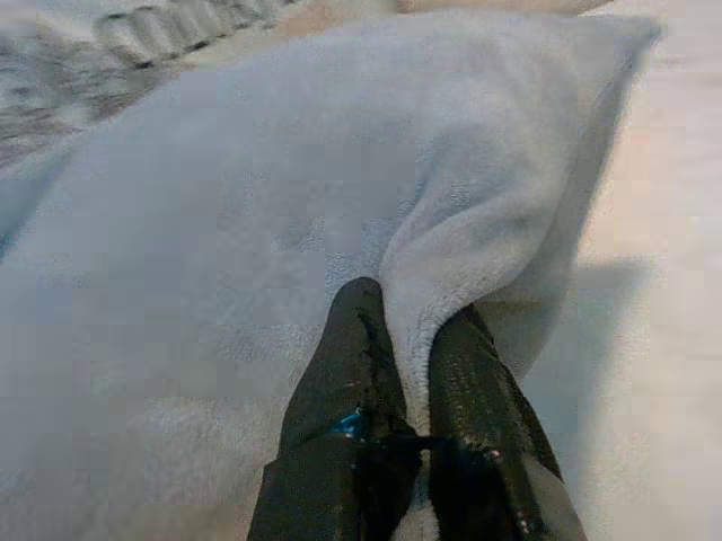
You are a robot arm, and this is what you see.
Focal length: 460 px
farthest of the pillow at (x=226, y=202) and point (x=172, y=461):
the pillow at (x=226, y=202)
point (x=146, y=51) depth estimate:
0.432m
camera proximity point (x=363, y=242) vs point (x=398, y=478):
point (x=398, y=478)
